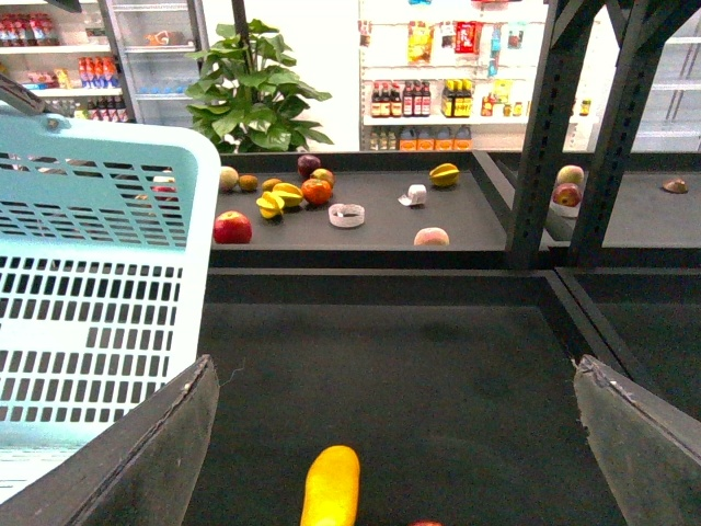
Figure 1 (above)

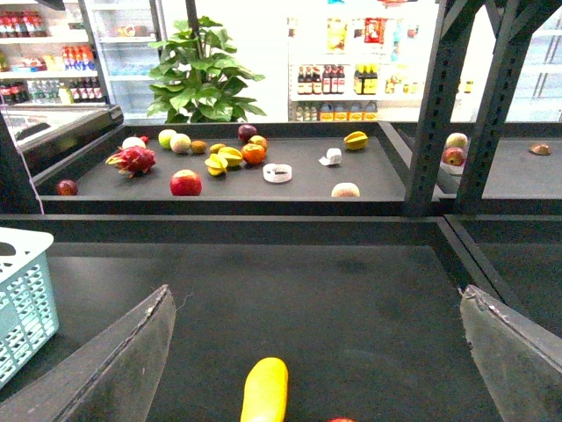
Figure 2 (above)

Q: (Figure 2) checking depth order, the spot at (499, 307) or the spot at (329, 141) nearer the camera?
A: The spot at (499, 307)
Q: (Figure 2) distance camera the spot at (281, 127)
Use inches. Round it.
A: 59 inches
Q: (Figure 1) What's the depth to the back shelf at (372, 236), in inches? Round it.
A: 43 inches
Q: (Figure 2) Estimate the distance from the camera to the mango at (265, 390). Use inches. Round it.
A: 19 inches
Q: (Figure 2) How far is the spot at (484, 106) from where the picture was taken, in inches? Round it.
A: 29 inches
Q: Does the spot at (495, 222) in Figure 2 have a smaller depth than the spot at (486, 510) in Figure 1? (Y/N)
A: N
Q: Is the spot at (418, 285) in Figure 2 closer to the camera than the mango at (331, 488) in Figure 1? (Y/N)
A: N
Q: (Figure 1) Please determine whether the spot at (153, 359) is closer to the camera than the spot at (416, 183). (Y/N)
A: Y
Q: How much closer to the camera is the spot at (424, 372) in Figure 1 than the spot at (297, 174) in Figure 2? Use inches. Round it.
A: 20 inches
